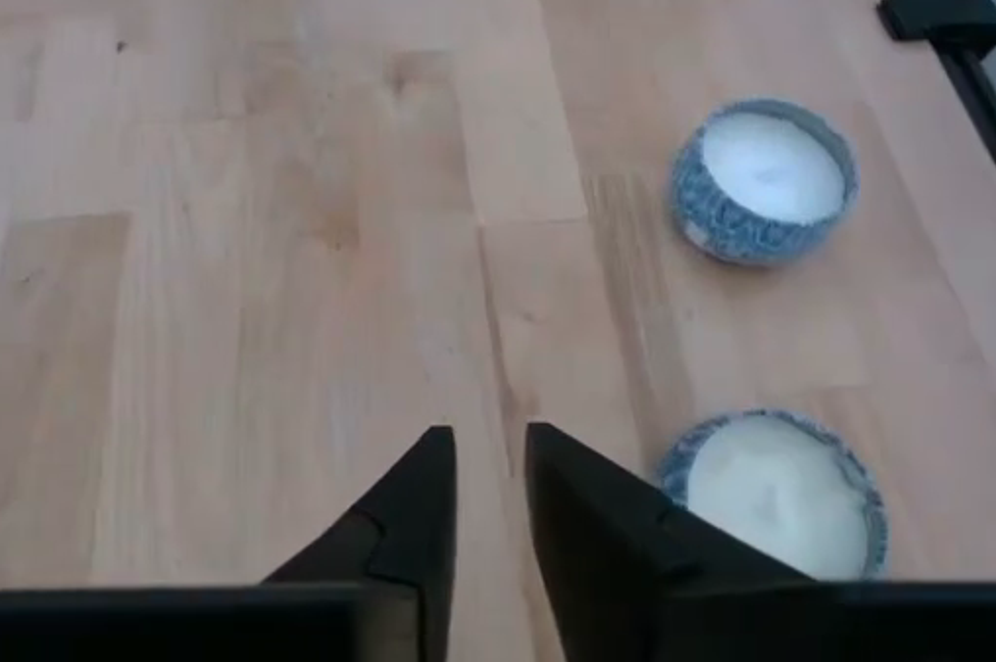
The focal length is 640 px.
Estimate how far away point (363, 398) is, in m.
0.228
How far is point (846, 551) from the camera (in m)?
0.181
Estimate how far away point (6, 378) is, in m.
0.228
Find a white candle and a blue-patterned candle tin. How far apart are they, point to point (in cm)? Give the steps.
White candle: at (771, 165), depth ≈ 23.4 cm
Blue-patterned candle tin: at (749, 239), depth ≈ 23.0 cm
Offset across the image ≈ 3.0 cm
Depth offset = 23.4 - 23.0 = 0.4 cm
Straight-line distance = sqrt(offset across the image^2 + depth offset^2) = sqrt(3.0^2 + 0.4^2) = 3.0 cm
